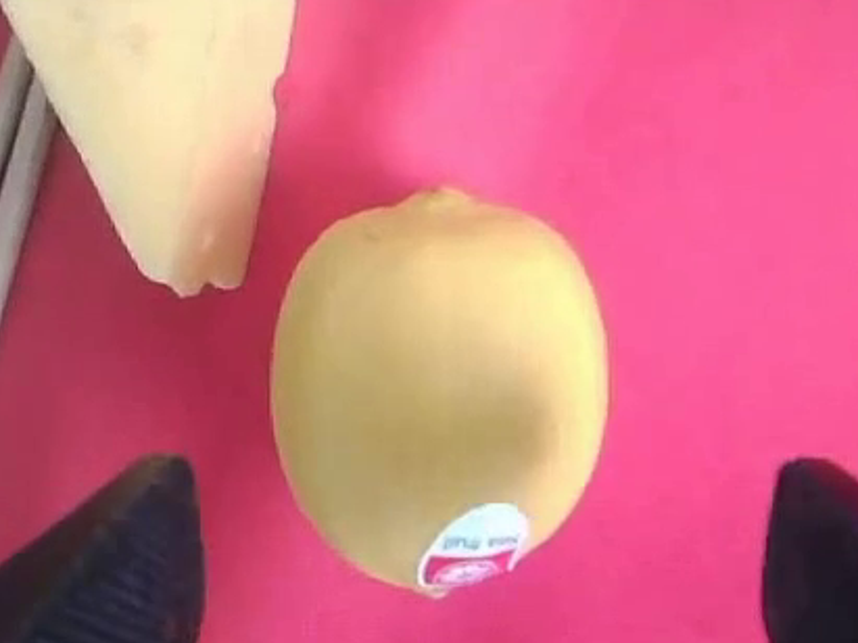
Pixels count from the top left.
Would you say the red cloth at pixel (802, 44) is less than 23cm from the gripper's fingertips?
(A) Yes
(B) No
A
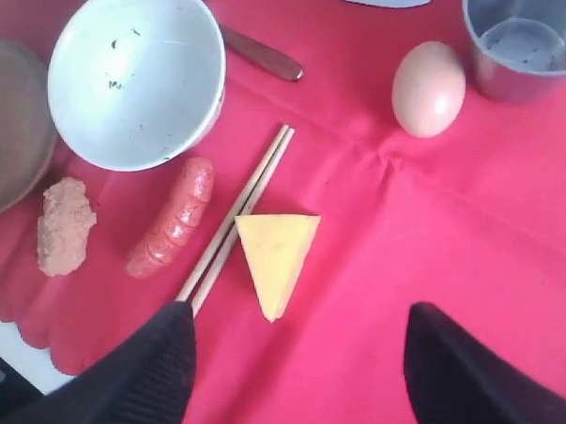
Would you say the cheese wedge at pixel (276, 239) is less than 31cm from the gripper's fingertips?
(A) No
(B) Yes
B
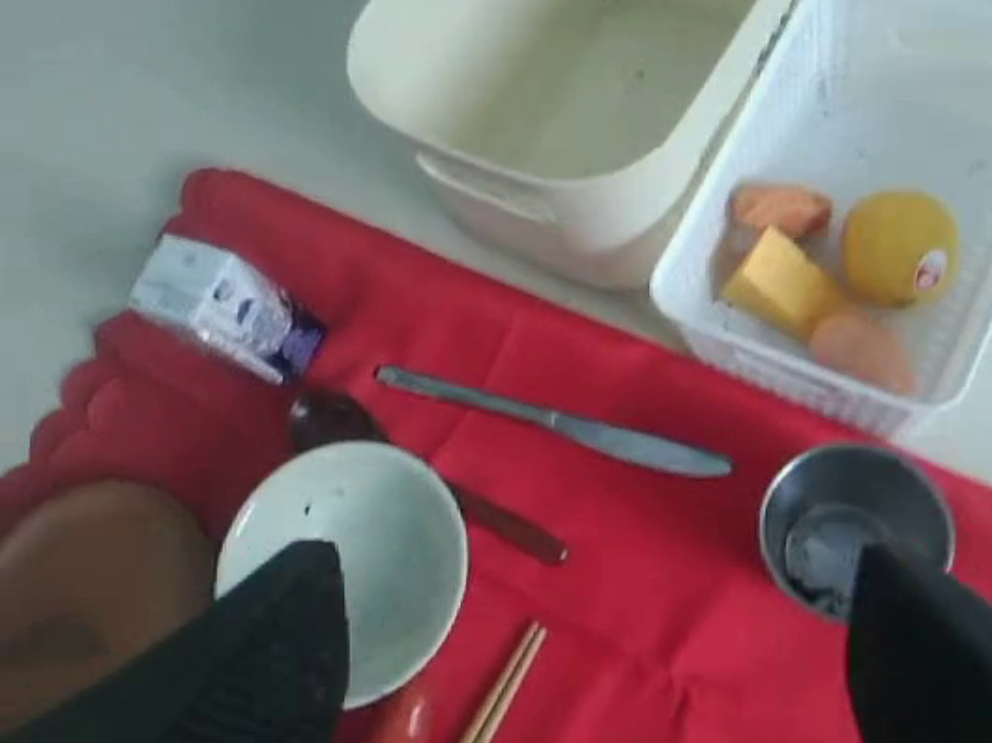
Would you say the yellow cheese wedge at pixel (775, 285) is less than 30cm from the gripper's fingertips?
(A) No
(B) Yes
A
